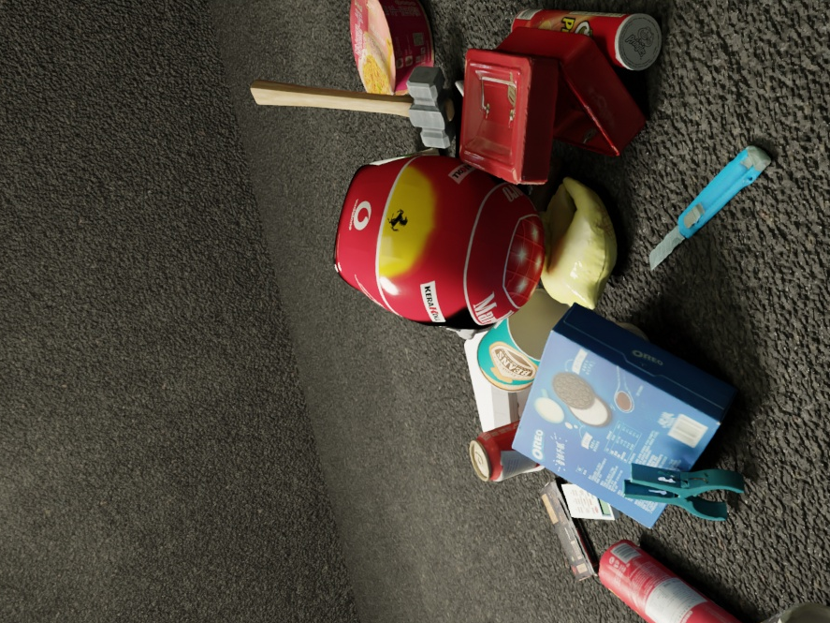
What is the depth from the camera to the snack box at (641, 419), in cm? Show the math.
Edge pixels: (541, 355), (708, 445)
Actual span across the view ≈ 21.2 cm
Span in the image = √((708 − 541)² + (445 − 355)²) = 190 px
Focal length ≈ 860 px
Distance = focal length × actual span / span in the image = 860 × 21.2 / 190 = 96.0 cm
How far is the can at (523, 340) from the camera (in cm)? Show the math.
Edge pixels: (541, 289), (494, 386)
Actual span across the view ≈ 14.7 cm
Span in the image = √((541 − 494)² + (386 − 289)²) = 108 px
Distance = focal length × actual span / span in the image = 860 × 14.7 / 108 = 117.1 cm
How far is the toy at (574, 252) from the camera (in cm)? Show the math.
Edge pixels: (572, 178), (570, 305)
Actual span across the view ≈ 15.2 cm
Span in the image = √((572 − 570)² + (305 − 178)²) = 127 px
Distance = focal length × actual span / span in the image = 860 × 15.2 / 127 = 102.9 cm
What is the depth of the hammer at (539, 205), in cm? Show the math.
Edge pixels: (556, 158), (459, 336)
Actual span across the view ≈ 27.4 cm
Span in the image = √((556 − 459)² + (336 − 158)²) = 203 px
Distance = focal length × actual span / span in the image = 860 × 27.4 / 203 = 116.1 cm
